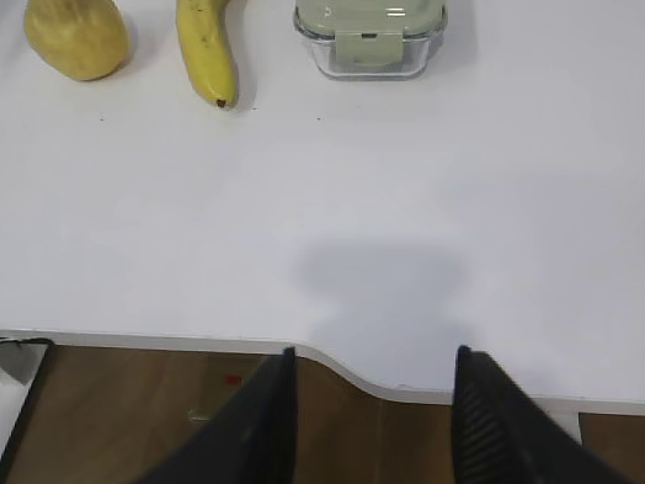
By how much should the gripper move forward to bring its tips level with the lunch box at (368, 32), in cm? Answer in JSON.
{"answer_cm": 33.3}
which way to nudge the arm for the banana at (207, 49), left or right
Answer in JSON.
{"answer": "left"}
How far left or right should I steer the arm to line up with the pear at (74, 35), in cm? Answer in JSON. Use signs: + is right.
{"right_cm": -20.2}
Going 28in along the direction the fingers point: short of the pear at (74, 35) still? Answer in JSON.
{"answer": false}
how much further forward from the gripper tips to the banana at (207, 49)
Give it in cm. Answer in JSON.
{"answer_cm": 36.0}
